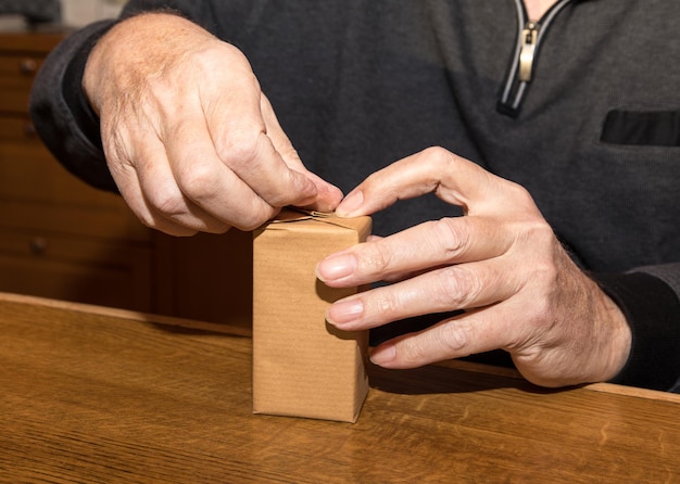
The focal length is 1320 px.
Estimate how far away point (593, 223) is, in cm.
103.2
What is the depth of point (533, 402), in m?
0.773
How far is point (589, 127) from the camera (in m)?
1.023
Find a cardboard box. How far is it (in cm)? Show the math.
Position in the image: (301, 325)
Edge pixels: (297, 212), (310, 416)
Span in pixels = sqrt((310 - 297)^2 + (416 - 212)^2) = 204 px
Real span ≈ 11.5 cm
Distance from the camera = focal length * real span / span in pixels = 1320 * 11.5 / 204 = 74.4 cm
